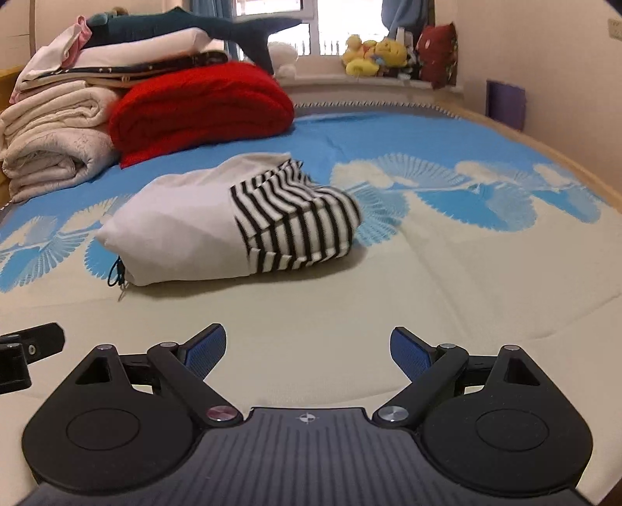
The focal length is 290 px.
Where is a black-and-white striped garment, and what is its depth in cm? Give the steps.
Location: (292, 222)
Edge pixels: (239, 229), (352, 197)
Apparent size = √((352 - 239)² + (229 - 197)²) = 117 px
Real size ≈ 13.2 cm
Distance = focal length · real size / apparent size = 290 · 13.2 / 117 = 32.7 cm
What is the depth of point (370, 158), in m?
0.628
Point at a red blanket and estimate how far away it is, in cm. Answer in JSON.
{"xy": [175, 111], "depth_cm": 69.7}
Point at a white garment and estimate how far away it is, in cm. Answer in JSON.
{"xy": [178, 229], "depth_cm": 28.6}
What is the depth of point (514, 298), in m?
0.279
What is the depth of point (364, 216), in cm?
42.8
